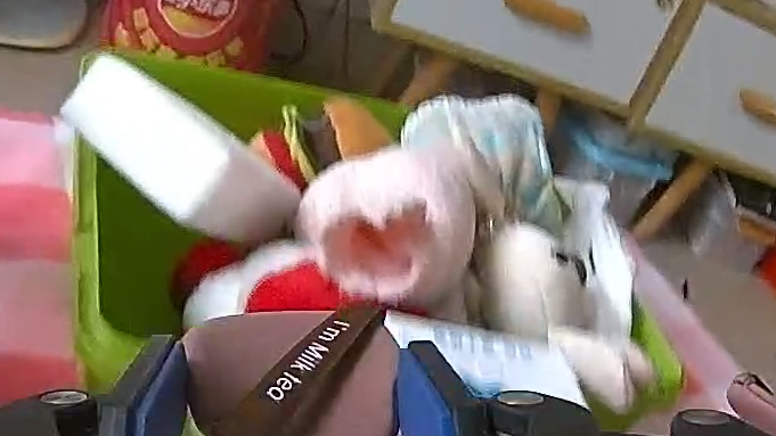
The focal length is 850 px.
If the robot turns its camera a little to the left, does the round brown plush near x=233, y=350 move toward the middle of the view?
yes
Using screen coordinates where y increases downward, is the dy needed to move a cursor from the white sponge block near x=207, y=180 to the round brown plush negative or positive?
positive
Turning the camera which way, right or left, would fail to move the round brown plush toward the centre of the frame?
right
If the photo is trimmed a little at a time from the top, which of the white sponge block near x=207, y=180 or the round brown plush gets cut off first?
the white sponge block
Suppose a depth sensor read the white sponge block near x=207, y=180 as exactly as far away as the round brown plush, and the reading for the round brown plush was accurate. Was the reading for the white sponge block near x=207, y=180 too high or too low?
too low
